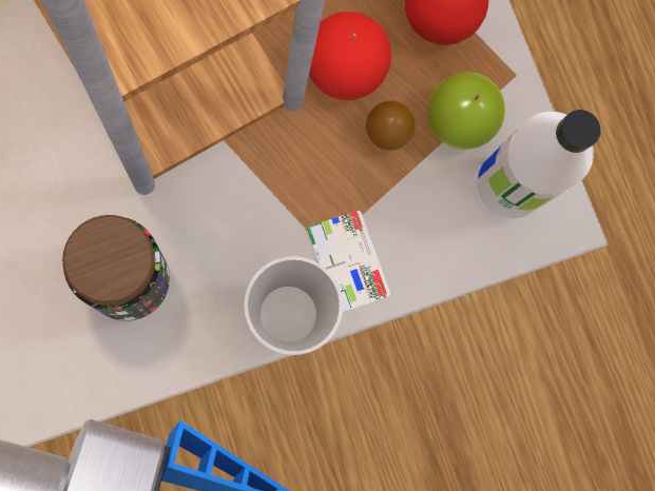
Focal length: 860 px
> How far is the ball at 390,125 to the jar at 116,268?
As the crow flies, the ball at 390,125 to the jar at 116,268 is 11.1 in.
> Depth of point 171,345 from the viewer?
Point 171,345 sits 30.3 in from the camera.
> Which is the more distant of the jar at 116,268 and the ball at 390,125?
Between the jar at 116,268 and the ball at 390,125, the more distant from the lens is the ball.
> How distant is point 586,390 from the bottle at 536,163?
The direct distance between the bottle at 536,163 and point 586,390 works out to 39.8 in.
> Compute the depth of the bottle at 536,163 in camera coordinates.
The picture puts the bottle at 536,163 at a depth of 26.9 in.
